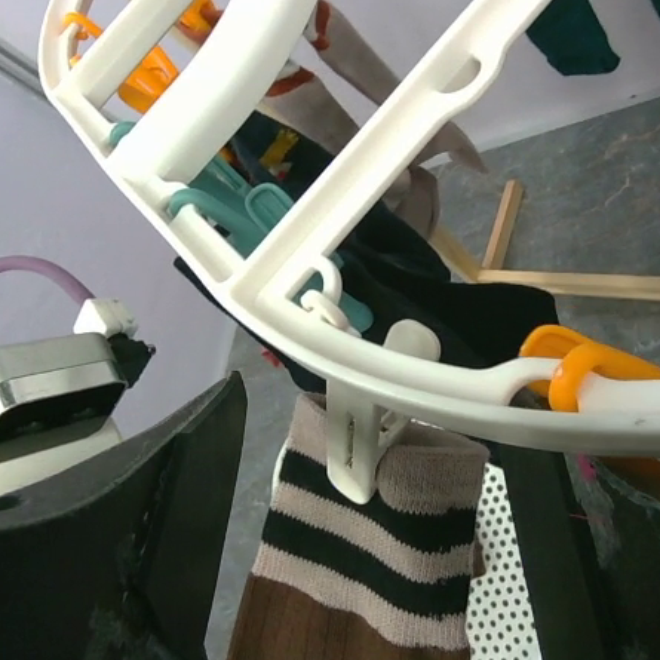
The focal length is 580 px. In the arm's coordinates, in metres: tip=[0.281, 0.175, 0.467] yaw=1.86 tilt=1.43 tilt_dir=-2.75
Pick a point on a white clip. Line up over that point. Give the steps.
White clip: pixel (359, 450)
Spot straight below the gripper: (369, 390)
Gap right in the image ≈ -0.007 m
Gap up in the image ≈ -0.014 m
Image right, in the arm's axes = (cos(yaw), sin(yaw)) = (cos(1.86), sin(1.86)) = (-0.285, 0.958)
Image up, in the arm's axes = (-sin(yaw), cos(yaw)) = (-0.958, -0.285)
Move = gap right × image right + gap up × image up = -0.007 × (-0.285, 0.958) + (-0.014) × (-0.958, -0.285) = (0.015, -0.003) m
New position = tip + move = (0.281, 0.175) + (0.015, -0.003) = (0.296, 0.172) m
Distance to move = √(0.015² + (-0.003)²) = 0.015 m
Lined up before the move (within 0.02 m)? 0.015 < 0.02, so yes
